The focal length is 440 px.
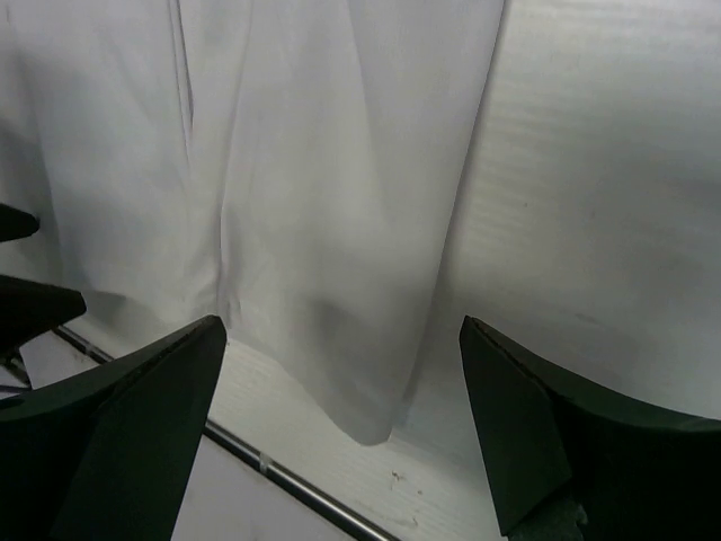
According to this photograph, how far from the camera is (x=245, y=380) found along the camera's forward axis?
0.783 feet

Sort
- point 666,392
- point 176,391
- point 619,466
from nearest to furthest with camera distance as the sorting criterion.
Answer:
point 619,466 < point 176,391 < point 666,392

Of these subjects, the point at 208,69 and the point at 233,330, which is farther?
the point at 233,330

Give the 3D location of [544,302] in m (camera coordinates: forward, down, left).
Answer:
(0.143, 0.008, -0.060)

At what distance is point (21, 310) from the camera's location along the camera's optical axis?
0.213 meters

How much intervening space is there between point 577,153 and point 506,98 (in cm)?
2.5

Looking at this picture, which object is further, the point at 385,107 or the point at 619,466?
the point at 385,107

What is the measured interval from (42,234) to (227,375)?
0.542ft

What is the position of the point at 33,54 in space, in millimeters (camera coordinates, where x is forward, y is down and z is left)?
(223, -113, 167)

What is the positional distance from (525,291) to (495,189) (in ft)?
0.114

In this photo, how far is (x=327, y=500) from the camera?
0.802 ft

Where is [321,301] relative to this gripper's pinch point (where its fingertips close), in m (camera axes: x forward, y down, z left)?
(0.040, -0.006, 0.011)

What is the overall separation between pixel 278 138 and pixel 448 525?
0.614 ft

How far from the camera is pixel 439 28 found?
0.127 metres

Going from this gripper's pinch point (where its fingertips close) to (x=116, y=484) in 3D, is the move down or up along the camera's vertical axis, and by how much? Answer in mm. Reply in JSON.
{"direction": "down", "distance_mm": 23}

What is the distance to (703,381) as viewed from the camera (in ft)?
0.421

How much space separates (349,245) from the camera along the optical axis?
0.563 feet

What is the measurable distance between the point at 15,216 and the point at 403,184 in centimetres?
26.3

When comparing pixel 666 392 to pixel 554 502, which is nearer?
pixel 554 502

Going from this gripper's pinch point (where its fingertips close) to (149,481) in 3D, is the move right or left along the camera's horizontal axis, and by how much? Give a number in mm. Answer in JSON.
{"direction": "left", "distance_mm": 41}

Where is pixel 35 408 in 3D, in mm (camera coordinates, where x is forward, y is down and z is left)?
(70, 21, 53)

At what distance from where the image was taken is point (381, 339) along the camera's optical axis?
181mm

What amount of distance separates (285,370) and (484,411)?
0.120 m

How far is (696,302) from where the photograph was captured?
0.399 feet

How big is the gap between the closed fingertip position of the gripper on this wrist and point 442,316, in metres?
0.039

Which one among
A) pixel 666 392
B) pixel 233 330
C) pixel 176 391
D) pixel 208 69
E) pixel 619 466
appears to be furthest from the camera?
pixel 233 330

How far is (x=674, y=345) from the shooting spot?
128 millimetres
